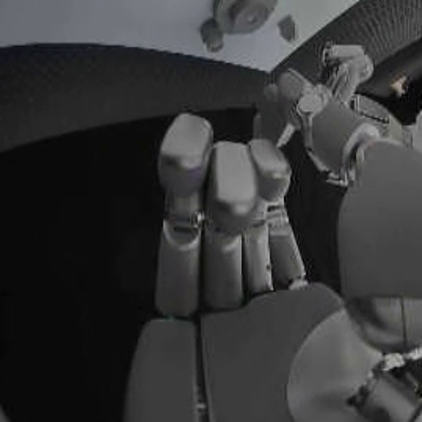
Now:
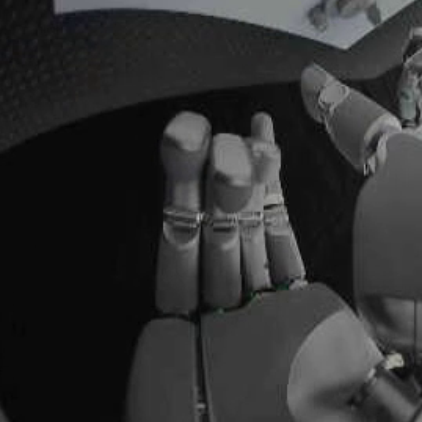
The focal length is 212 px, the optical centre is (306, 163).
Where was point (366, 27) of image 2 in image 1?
[282, 45]
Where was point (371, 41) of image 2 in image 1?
[298, 62]
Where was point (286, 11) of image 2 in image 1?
[171, 30]
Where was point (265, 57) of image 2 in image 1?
[167, 83]
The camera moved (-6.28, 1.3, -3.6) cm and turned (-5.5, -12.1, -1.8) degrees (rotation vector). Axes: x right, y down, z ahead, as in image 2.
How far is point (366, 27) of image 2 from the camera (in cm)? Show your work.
Same point in image 1: (282, 45)
Lens distortion: too large to triangulate
Depth ≈ 32.0 cm
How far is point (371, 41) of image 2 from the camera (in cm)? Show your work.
Same point in image 1: (298, 62)
Lens distortion: too large to triangulate
Depth ≈ 40.1 cm
